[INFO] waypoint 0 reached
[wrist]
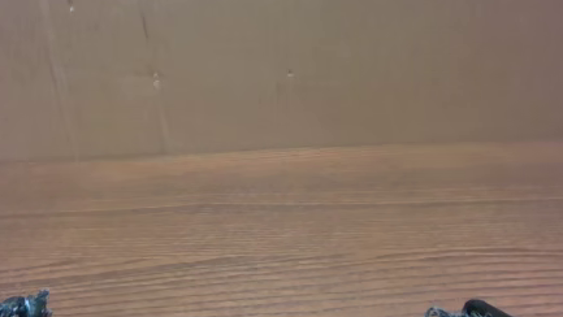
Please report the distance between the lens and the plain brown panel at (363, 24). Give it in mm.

Approx. 571 mm

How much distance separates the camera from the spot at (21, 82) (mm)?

Approx. 594 mm

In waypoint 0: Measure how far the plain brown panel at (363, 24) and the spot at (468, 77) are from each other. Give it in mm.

Approx. 168 mm

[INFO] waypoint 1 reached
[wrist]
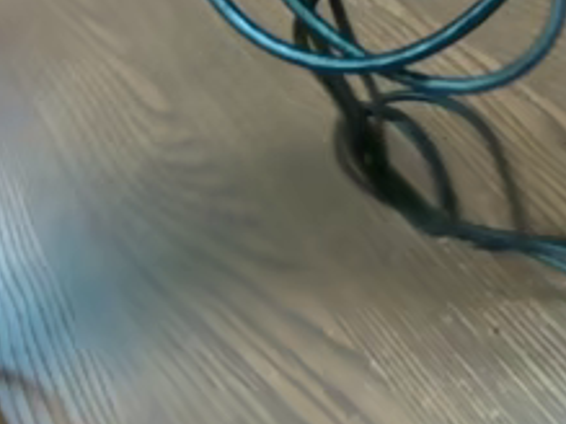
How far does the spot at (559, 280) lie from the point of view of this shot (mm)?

Approx. 381 mm

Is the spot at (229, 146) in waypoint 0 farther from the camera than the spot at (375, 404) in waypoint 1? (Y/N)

Y

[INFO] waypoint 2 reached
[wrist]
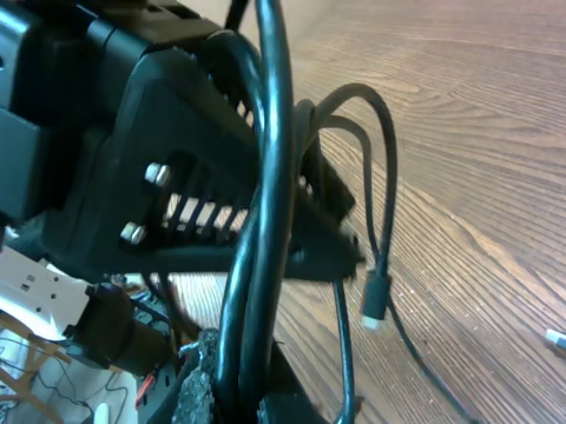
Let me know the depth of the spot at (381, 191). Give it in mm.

Approx. 480 mm

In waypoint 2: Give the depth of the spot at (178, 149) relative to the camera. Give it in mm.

Approx. 89 mm

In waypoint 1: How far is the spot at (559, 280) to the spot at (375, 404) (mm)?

Approx. 105 mm

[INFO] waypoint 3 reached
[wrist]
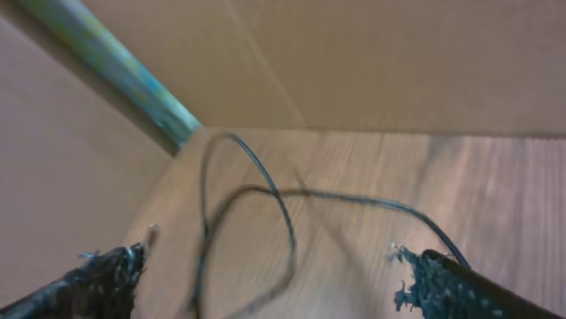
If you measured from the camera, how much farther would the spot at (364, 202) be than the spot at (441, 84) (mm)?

Approx. 38 mm

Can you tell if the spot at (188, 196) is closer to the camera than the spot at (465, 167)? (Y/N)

N

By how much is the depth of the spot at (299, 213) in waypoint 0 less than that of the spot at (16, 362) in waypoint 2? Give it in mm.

1531 mm

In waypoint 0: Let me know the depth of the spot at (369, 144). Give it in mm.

Approx. 638 mm

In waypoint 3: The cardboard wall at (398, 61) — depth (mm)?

Approx. 233 mm

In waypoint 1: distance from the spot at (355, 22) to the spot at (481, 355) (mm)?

Approx. 264 mm

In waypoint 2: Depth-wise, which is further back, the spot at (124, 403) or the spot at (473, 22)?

The spot at (124, 403)

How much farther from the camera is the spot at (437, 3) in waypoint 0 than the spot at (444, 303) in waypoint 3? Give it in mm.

482 mm

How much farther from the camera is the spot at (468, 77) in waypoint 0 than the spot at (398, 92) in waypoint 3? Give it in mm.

343 mm

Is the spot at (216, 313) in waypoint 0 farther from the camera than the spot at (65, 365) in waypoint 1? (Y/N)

N

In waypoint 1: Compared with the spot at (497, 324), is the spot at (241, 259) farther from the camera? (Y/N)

Y

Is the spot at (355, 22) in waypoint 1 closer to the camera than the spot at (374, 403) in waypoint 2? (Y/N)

N

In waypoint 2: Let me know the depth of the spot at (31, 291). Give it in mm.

Approx. 365 mm

